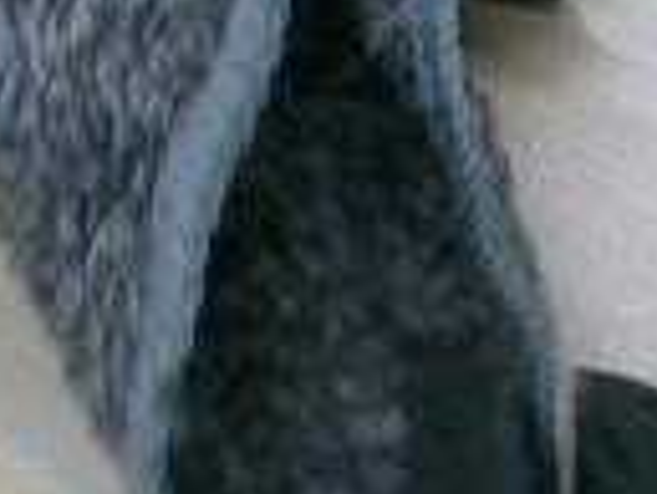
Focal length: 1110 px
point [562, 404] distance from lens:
11.7 cm
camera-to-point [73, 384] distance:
10.1 cm
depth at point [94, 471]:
12.9 cm
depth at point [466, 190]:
9.8 cm
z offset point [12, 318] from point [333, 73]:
2.9 cm
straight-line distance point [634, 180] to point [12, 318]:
7.9 cm
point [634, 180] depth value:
13.7 cm
